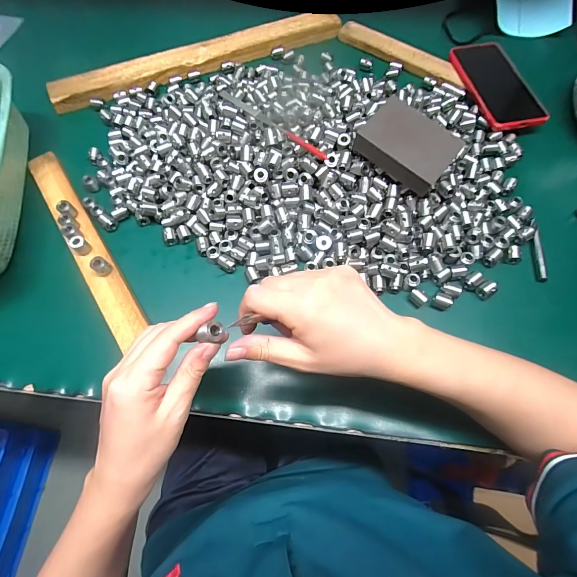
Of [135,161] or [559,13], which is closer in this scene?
[135,161]

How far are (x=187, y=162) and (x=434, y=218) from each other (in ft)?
0.993

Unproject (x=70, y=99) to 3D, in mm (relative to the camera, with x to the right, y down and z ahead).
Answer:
(-313, -271, 482)

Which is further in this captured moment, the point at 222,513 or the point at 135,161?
the point at 135,161

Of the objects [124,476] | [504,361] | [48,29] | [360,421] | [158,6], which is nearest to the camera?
[124,476]

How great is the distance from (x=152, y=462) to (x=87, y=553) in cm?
7.8

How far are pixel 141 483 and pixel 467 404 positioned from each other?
236 mm

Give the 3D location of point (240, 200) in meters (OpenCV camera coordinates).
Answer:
(-0.057, -0.104, 0.396)

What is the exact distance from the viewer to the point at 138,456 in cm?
21.9

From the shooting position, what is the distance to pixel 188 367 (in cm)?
23.8

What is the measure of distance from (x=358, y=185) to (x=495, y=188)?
175 mm

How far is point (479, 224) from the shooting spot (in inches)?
15.17

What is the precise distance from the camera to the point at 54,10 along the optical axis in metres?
0.727

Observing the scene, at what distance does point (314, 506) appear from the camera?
25.0 cm

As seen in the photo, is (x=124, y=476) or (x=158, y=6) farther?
(x=158, y=6)

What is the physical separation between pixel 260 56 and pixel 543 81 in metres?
0.428

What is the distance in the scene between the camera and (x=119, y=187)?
421 mm

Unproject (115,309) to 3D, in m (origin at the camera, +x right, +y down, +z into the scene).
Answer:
(-0.184, 0.022, 0.357)

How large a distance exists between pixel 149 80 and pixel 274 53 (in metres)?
0.195

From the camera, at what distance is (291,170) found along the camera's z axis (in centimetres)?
38.7

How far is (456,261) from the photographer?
38.5 centimetres

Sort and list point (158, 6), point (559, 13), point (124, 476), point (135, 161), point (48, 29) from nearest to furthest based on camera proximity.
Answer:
point (124, 476)
point (135, 161)
point (559, 13)
point (48, 29)
point (158, 6)

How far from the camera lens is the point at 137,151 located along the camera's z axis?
1.414 feet
